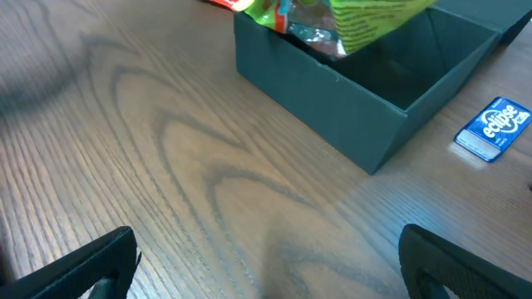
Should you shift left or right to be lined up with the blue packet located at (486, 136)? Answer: right
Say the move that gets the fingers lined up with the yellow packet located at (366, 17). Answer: right 6.8 cm and up 7.6 cm
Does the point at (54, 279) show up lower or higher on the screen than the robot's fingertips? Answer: lower
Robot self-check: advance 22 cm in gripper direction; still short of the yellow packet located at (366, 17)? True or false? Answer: false
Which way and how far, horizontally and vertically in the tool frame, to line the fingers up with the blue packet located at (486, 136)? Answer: right 21.2 cm and down 2.5 cm
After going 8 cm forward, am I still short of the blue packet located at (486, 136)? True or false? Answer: true
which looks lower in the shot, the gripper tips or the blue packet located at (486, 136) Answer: the gripper tips
